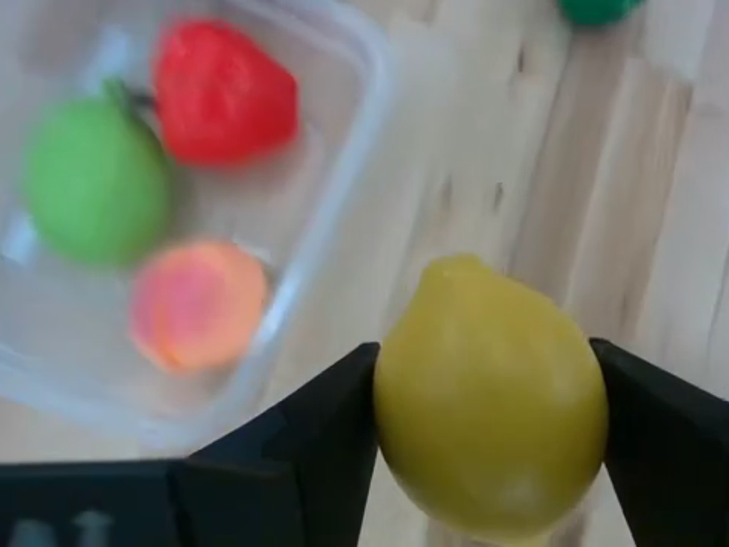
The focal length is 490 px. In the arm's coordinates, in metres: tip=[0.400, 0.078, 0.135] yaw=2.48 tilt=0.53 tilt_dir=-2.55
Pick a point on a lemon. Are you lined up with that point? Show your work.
Lemon: at (488, 398)
Going straight down, the gripper lands at: (481, 364)
Gap right in the picture ≈ -0.006 m
Gap up in the picture ≈ -0.005 m
Picture right, in the arm's axes = (cos(yaw), sin(yaw)) = (cos(2.48), sin(2.48)) = (-0.789, 0.614)
Picture up, in the arm's axes = (-sin(yaw), cos(yaw)) = (-0.614, -0.789)
Move = gap right × picture right + gap up × picture up = -0.006 × (-0.789, 0.614) + (-0.005) × (-0.614, -0.789) = (0.008, 0.000) m
New position = tip + move = (0.400, 0.078) + (0.008, 0.000) = (0.408, 0.078) m
Distance to move = √(0.008² + 0.000²) = 0.008 m
Lined up (within 0.02 m)? 0.008 < 0.02, so yes
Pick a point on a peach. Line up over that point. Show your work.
Peach: at (198, 304)
Going straight down, the gripper lands at: (481, 364)
Gap right in the picture ≈ -0.086 m
Gap up in the picture ≈ 0.021 m
Picture right, in the arm's axes = (cos(yaw), sin(yaw)) = (cos(2.48), sin(2.48)) = (-0.789, 0.614)
Picture up, in the arm's axes = (-sin(yaw), cos(yaw)) = (-0.614, -0.789)
Move = gap right × picture right + gap up × picture up = -0.086 × (-0.789, 0.614) + 0.021 × (-0.614, -0.789) = (0.055, -0.069) m
New position = tip + move = (0.400, 0.078) + (0.055, -0.069) = (0.455, 0.009) m
Distance to move = √(0.055² + (-0.069)²) = 0.088 m
Lined up before the move (within 0.02 m)? 0.088 ≥ 0.02, so no
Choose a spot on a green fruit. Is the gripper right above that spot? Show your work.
Green fruit: at (94, 177)
Going straight down, the gripper lands at: (481, 364)
Gap right in the picture ≈ -0.124 m
Gap up in the picture ≈ 0.068 m
Picture right, in the arm's axes = (cos(yaw), sin(yaw)) = (cos(2.48), sin(2.48)) = (-0.789, 0.614)
Picture up, in the arm's axes = (-sin(yaw), cos(yaw)) = (-0.614, -0.789)
Move = gap right × picture right + gap up × picture up = -0.124 × (-0.789, 0.614) + 0.068 × (-0.614, -0.789) = (0.056, -0.130) m
New position = tip + move = (0.400, 0.078) + (0.056, -0.130) = (0.456, -0.052) m
Distance to move = √(0.056² + (-0.130)²) = 0.142 m
Lined up (within 0.02 m)? 0.142 ≥ 0.02, so no
